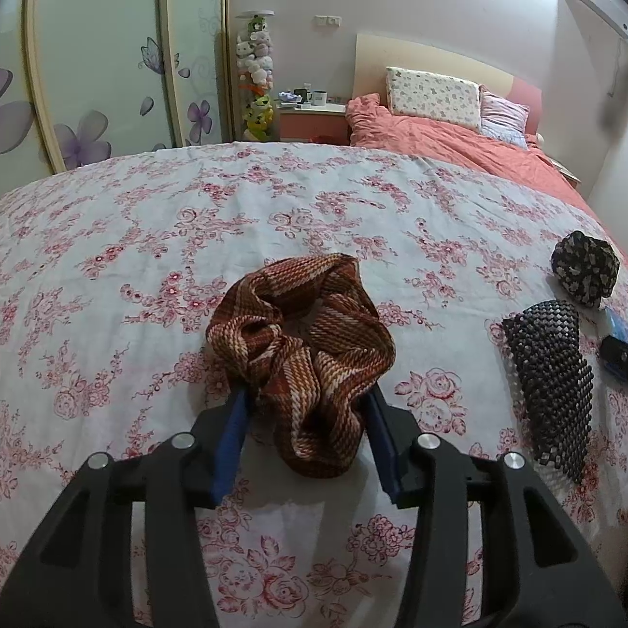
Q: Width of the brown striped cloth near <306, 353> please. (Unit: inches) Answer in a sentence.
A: I'd put it at 2.2 inches.
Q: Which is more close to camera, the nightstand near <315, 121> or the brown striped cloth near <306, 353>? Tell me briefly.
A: The brown striped cloth, it seems.
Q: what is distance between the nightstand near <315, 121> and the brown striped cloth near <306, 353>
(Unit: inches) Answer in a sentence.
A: They're about 73.8 inches apart.
